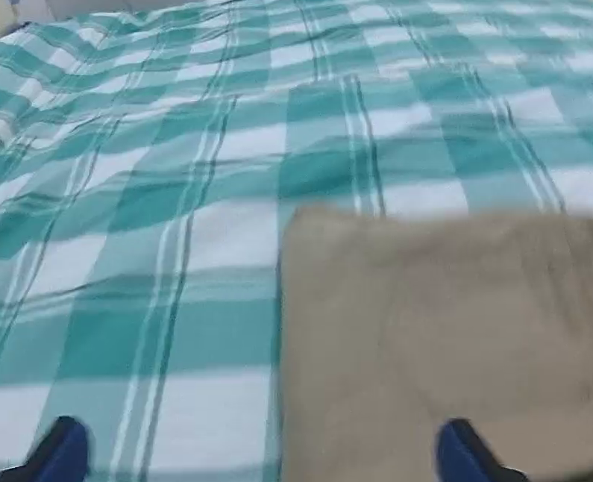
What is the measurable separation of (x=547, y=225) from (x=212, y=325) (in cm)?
26.0

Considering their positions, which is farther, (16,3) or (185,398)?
(16,3)

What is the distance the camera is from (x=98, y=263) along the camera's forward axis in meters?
0.402

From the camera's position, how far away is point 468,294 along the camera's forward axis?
287mm

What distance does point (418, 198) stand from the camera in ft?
1.316

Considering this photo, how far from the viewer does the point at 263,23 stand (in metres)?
0.959

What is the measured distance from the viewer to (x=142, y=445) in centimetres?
26.4

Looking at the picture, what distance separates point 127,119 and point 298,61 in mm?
299

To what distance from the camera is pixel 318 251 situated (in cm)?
33.2

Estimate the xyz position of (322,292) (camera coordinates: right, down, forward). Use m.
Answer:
(0.017, 0.033, 0.302)

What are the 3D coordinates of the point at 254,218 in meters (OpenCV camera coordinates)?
(-0.037, -0.021, 0.413)

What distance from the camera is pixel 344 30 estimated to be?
0.823 metres

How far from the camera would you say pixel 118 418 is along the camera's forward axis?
28.2cm

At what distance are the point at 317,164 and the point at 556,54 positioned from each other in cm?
50.0

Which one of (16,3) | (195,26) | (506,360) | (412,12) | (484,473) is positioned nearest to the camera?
(484,473)

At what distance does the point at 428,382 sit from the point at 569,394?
0.087 meters

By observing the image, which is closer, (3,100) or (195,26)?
(3,100)

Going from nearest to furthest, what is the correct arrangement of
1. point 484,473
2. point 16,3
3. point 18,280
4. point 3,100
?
point 484,473, point 18,280, point 3,100, point 16,3

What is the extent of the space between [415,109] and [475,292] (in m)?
0.306

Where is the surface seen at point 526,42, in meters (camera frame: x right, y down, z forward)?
(0.400, -0.353, 0.676)

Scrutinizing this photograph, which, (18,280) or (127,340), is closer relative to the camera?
(127,340)

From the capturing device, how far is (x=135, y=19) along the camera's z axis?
116.4cm

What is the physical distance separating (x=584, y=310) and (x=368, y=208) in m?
0.205
